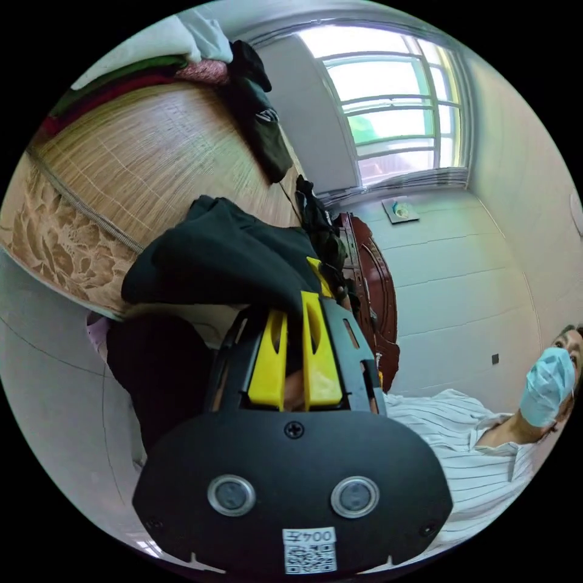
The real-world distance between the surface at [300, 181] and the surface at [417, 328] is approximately 5.5 feet.
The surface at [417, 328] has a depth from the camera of 4.7 feet.
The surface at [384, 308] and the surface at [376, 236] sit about 3.3 feet from each other.
